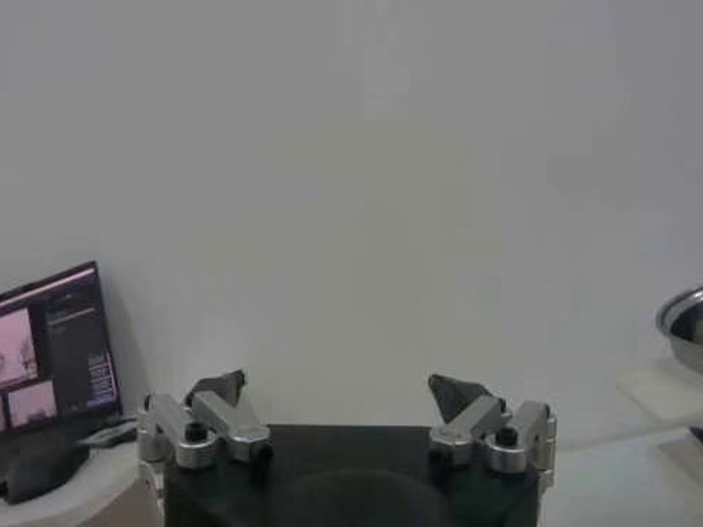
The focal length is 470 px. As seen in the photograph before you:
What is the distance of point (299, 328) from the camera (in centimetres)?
70.2

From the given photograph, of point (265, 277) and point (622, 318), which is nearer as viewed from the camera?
point (622, 318)

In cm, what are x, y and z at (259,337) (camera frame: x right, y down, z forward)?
(-14.1, 11.3, 71.4)

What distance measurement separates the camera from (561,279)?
636mm

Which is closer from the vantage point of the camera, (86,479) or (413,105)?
(86,479)

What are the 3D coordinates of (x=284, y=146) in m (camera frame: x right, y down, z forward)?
(-0.100, -0.173, 0.693)

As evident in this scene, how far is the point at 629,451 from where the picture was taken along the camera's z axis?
60.5 centimetres

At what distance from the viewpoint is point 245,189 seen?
2.318ft

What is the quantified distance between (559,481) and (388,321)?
0.29m

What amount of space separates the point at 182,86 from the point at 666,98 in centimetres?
66.3

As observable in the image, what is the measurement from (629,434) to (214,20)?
0.82 metres

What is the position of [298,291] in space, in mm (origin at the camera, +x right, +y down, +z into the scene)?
(-80, 41, 700)

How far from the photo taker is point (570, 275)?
2.081 ft

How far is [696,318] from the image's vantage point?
0.39 meters

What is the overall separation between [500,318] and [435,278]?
101 millimetres

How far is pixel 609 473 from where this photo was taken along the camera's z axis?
578mm

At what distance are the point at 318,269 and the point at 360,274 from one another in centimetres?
6.2

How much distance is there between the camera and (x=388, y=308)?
678 mm

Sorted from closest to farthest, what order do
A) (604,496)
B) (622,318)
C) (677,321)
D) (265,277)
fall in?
(677,321), (604,496), (622,318), (265,277)

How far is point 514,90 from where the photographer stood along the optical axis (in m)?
0.63

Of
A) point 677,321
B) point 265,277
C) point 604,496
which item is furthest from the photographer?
point 265,277

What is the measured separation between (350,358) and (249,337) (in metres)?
0.16

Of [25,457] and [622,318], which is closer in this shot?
[25,457]
